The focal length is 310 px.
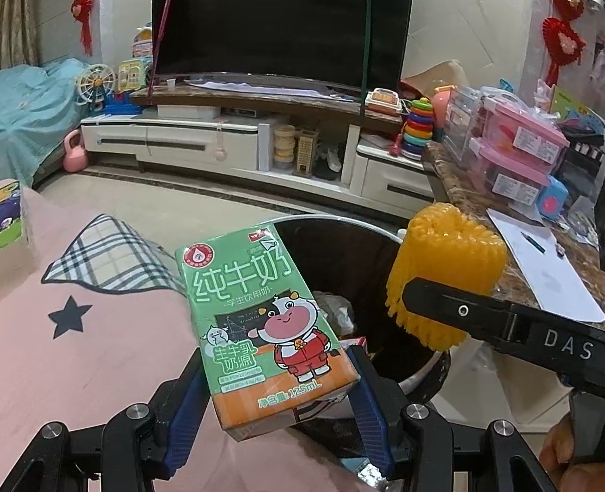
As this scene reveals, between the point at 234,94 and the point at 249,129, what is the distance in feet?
0.564

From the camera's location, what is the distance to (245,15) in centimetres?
104.4

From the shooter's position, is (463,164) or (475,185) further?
(463,164)

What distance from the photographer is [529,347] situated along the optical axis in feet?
0.255

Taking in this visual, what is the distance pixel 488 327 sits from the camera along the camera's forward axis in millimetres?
103

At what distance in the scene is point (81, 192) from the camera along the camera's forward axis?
128.5 centimetres

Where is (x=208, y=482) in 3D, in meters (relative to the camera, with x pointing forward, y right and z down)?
(0.132, -0.052, 0.134)

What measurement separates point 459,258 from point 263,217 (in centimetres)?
110.9

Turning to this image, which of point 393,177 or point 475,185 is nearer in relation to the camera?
point 475,185

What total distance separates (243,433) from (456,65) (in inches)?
53.73

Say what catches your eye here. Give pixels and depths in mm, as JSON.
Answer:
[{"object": "milk carton", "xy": [264, 325], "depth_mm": 102}]

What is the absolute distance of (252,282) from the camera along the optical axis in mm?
114

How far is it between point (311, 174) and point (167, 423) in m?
1.282

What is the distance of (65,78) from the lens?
1.188 metres

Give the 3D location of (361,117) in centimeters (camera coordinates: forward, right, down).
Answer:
(107.9, 22.6, -48.4)

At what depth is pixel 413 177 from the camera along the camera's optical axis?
1088mm

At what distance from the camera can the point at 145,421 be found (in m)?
0.064
